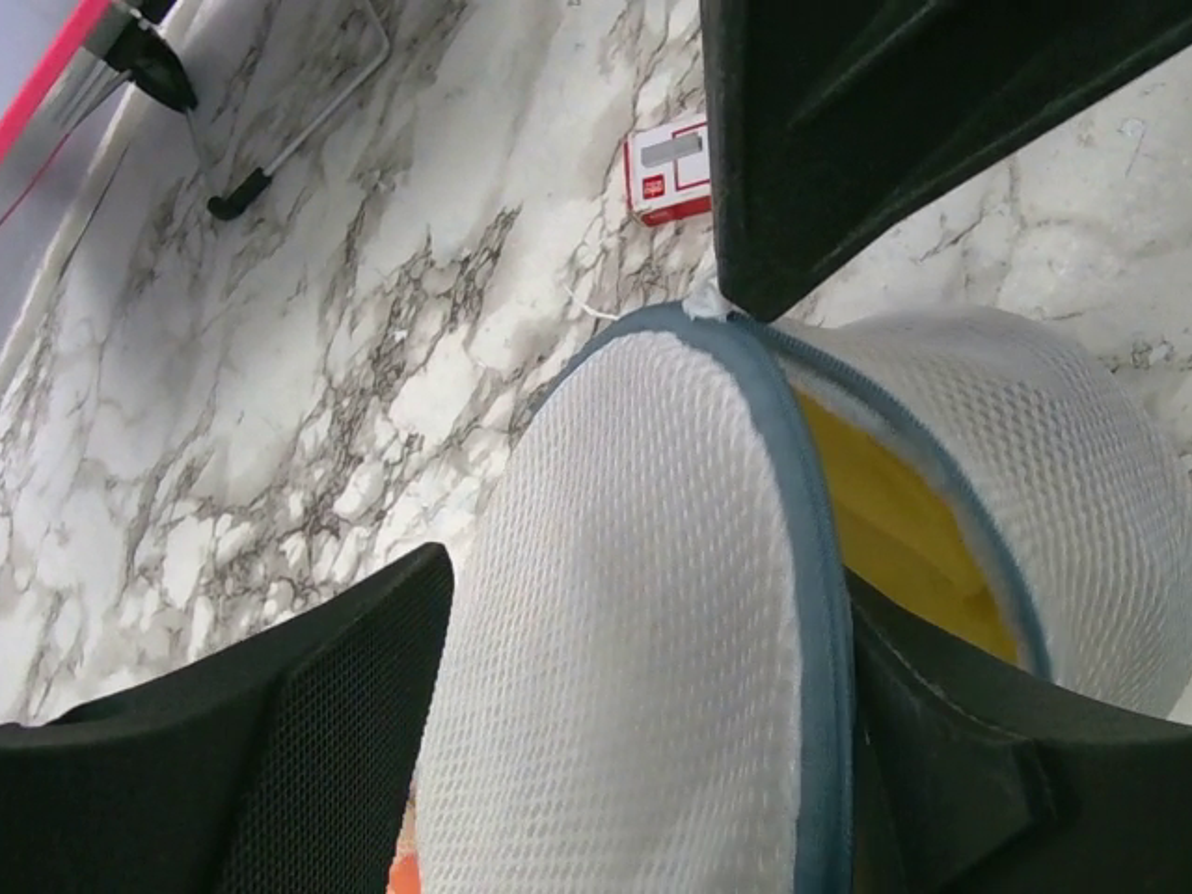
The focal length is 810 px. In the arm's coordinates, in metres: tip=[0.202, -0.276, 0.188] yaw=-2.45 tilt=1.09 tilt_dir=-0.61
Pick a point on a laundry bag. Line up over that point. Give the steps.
Laundry bag: pixel (587, 753)
Spot straight below the gripper: (612, 557)
Gap right in the picture ~ -0.004 m
Gap up in the picture ~ -0.034 m
Picture right, in the arm's axes = (cos(yaw), sin(yaw)) = (cos(-2.45), sin(-2.45)) = (-0.770, -0.638)
Picture up, in the arm's axes = (-sin(yaw), cos(yaw)) = (0.638, -0.770)
Move = gap right * picture right + gap up * picture up = -0.004 * (-0.770, -0.638) + (-0.034) * (0.638, -0.770) = (-0.019, 0.029) m
Target = tip + move = (0.202, -0.276) + (-0.019, 0.029) = (0.183, -0.247) m
Length of the move = sqrt((-0.019)**2 + 0.029**2) = 0.035 m
Already lined up (within 0.02 m)? 0.035 >= 0.02, so no
